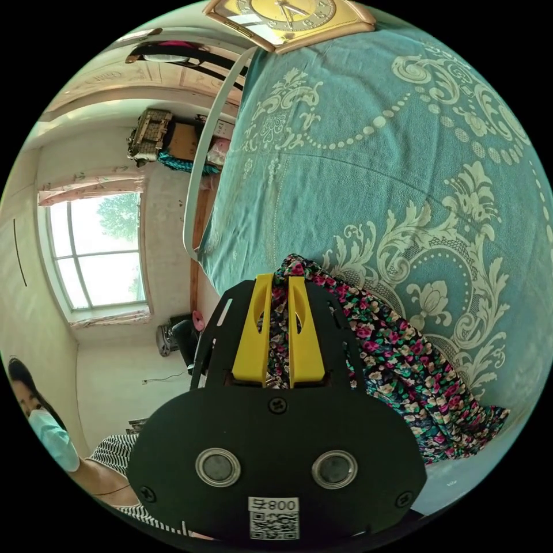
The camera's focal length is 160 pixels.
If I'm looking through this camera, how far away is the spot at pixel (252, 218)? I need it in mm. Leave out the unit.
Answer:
350
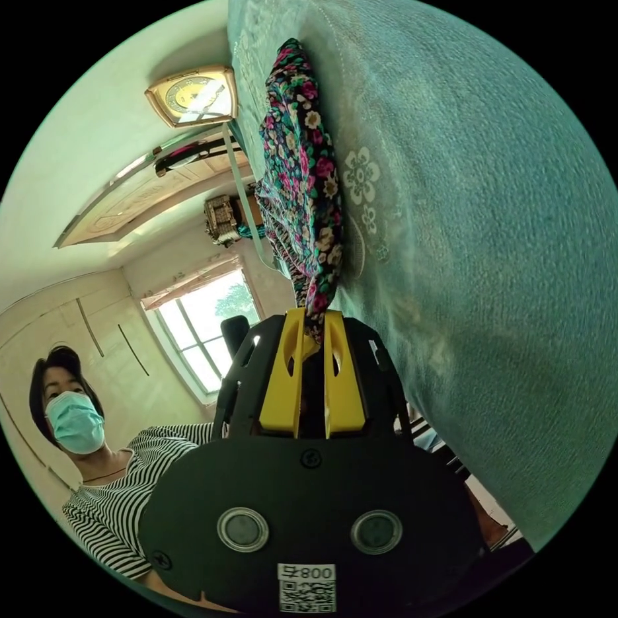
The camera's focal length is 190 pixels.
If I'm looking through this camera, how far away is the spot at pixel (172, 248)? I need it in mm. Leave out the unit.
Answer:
2484
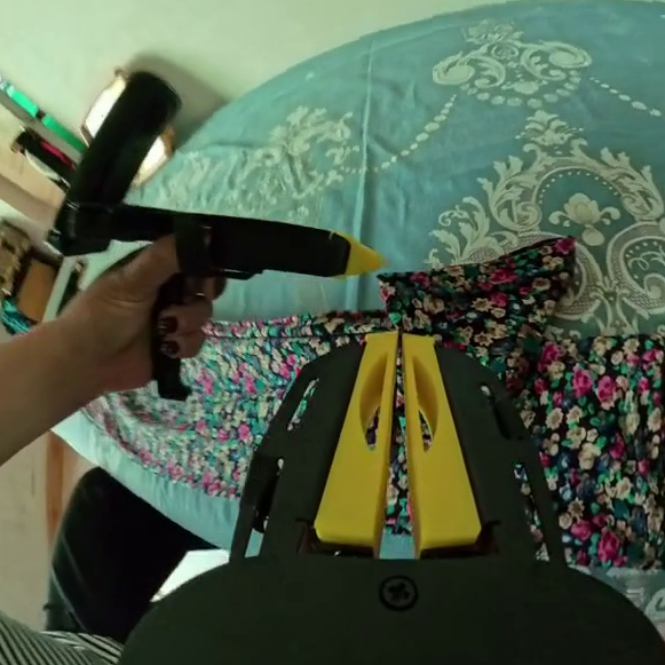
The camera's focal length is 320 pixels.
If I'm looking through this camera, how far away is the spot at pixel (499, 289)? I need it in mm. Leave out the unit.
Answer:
226
